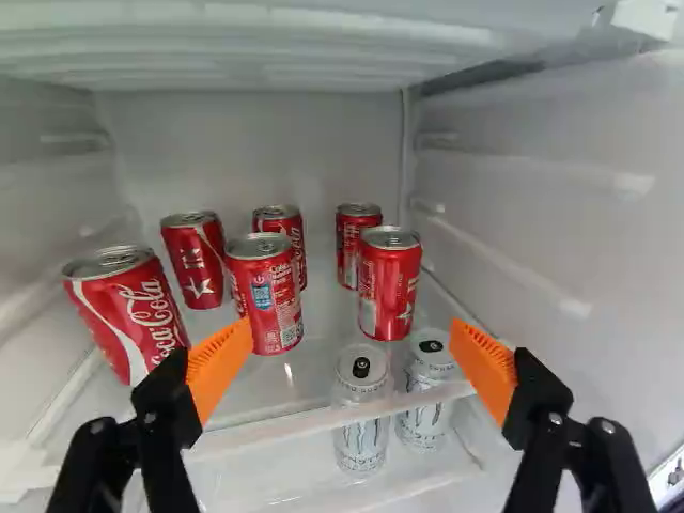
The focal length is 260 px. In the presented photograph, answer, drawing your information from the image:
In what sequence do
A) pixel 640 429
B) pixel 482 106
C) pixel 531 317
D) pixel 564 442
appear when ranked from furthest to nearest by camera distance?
pixel 482 106
pixel 531 317
pixel 640 429
pixel 564 442

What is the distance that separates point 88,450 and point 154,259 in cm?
13.9

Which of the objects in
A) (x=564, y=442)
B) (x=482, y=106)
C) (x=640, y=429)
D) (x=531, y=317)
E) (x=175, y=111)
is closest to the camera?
(x=564, y=442)

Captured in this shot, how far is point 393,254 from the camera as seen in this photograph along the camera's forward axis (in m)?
0.21

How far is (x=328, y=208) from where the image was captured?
0.39 m

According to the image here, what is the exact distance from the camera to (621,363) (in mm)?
156

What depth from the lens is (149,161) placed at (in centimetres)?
30.4

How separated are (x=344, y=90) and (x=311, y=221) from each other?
17.5 centimetres

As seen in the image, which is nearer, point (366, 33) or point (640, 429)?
point (366, 33)

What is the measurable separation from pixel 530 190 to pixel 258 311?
242mm

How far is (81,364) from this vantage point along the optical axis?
0.22m

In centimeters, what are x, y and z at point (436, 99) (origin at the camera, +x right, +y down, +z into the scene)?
(10.1, -20.4, 30.6)

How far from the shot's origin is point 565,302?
187 mm

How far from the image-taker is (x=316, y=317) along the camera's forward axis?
0.45 meters

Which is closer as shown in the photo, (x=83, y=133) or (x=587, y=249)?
(x=587, y=249)

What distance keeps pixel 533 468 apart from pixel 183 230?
30.1 cm

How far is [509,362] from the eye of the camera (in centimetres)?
13.2

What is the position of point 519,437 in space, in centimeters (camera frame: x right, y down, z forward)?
(7.3, 7.4, 11.0)

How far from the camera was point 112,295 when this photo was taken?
6.60 inches

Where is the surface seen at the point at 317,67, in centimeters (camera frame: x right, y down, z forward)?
(-2.6, -14.7, 18.5)

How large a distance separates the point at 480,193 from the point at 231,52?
0.23 m

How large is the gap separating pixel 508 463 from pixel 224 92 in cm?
51.5

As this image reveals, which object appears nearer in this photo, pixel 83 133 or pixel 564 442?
pixel 564 442
